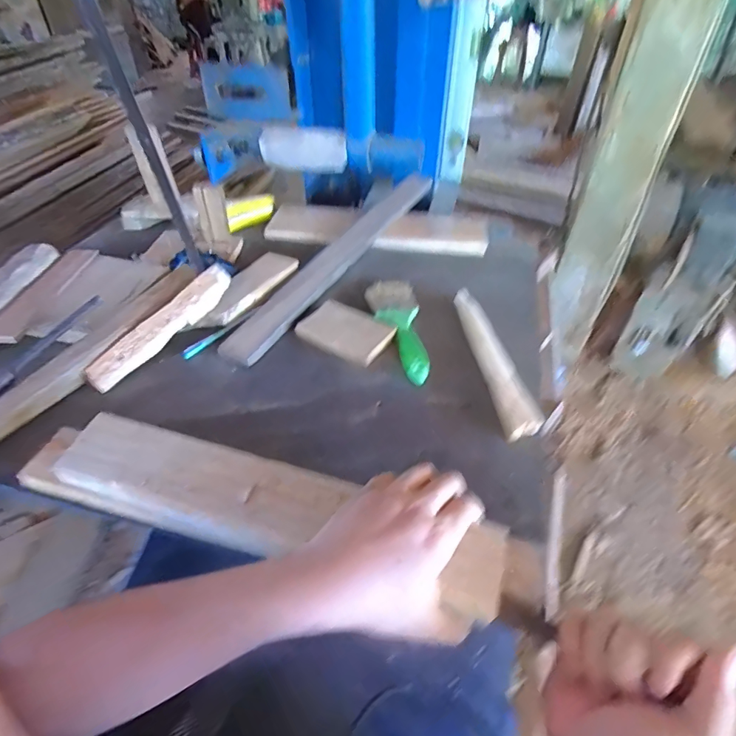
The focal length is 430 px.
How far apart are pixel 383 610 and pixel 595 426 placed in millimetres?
1293

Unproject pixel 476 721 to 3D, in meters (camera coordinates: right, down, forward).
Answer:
(0.116, 0.378, 0.464)

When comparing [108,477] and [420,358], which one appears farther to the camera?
[420,358]

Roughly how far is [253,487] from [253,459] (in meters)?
0.03

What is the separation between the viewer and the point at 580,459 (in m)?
1.30

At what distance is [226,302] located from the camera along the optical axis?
0.60 m

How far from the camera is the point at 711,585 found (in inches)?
42.00

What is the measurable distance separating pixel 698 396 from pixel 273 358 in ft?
4.95

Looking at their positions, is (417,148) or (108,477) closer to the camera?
(108,477)

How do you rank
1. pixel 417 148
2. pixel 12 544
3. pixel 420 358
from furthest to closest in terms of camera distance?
pixel 12 544
pixel 417 148
pixel 420 358

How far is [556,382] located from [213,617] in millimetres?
1290

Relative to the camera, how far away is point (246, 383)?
0.54 meters

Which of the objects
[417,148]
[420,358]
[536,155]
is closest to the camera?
[420,358]

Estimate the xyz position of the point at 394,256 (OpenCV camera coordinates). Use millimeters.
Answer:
(44, -187, 732)

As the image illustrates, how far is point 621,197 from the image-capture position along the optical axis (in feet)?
3.43

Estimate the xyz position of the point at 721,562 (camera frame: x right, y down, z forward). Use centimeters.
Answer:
(89.4, 49.2, 109.8)

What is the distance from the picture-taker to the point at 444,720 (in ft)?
1.47

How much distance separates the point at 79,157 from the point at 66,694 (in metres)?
1.69

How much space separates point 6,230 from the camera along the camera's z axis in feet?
4.19

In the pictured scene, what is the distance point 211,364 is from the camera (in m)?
0.56

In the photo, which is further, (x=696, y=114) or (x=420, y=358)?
(x=696, y=114)

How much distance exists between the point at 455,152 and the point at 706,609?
1.21 meters

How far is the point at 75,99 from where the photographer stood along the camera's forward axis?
1.57 meters
